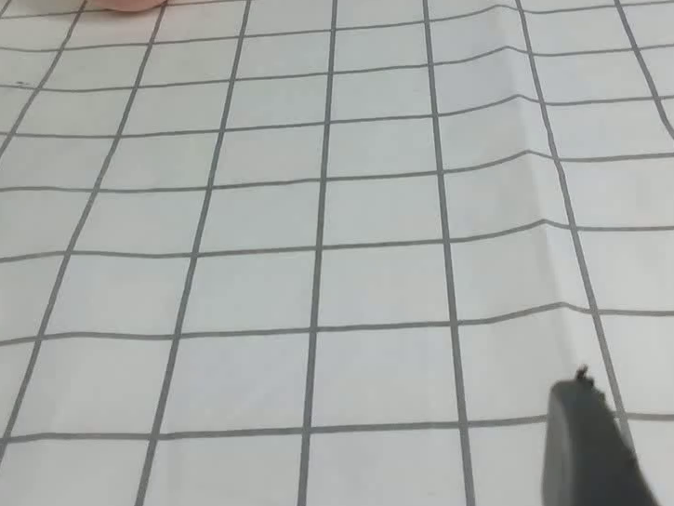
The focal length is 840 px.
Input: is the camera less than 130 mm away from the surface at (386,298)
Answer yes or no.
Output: no
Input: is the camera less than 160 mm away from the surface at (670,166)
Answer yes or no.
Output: no
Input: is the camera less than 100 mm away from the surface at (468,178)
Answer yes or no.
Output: no
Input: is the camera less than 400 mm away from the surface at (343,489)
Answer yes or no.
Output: yes
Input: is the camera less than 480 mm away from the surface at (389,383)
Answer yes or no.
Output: yes
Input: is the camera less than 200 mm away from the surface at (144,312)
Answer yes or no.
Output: no
